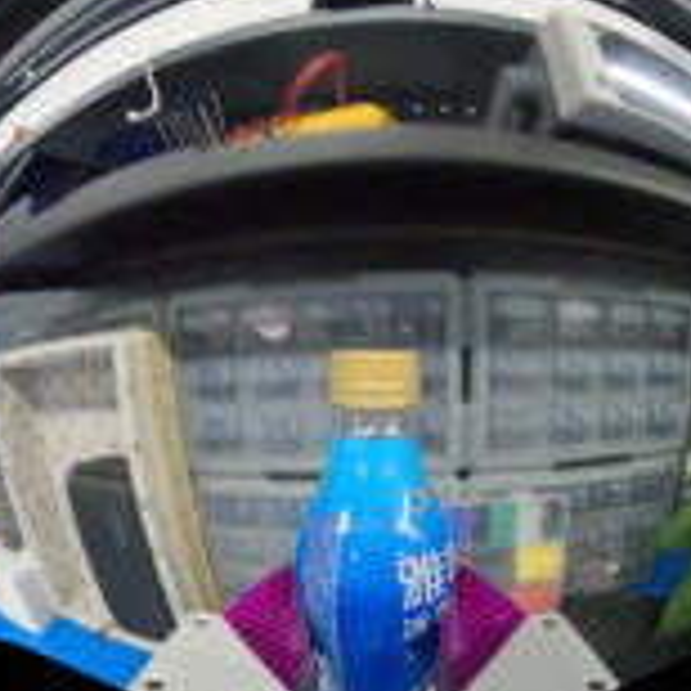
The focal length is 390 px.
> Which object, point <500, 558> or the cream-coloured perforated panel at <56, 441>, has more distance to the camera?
the cream-coloured perforated panel at <56, 441>
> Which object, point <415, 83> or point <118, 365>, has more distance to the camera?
point <415, 83>
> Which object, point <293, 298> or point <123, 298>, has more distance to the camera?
point <123, 298>
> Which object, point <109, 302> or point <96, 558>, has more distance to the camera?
point <109, 302>
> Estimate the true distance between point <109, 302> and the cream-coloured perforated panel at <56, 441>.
7.8 inches
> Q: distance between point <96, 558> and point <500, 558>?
16.0 inches
